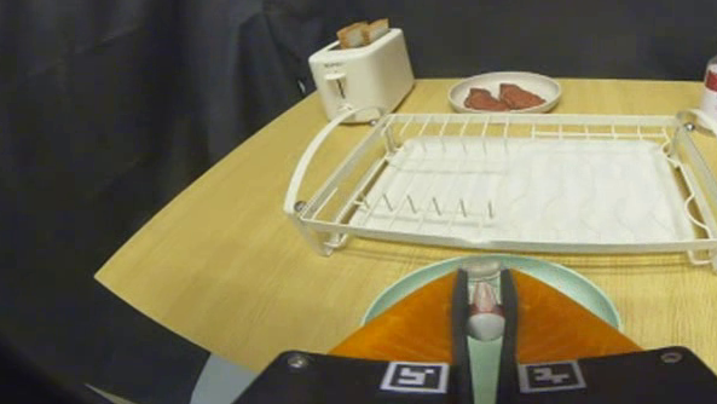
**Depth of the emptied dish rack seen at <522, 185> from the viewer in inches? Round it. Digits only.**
17

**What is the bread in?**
The bread is in the white toaster.

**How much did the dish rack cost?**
I can't tell the dish rack's price from a photo.

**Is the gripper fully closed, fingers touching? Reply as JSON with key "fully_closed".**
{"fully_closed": false}

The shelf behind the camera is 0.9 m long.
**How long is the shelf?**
The shelf is 0.9 m long.

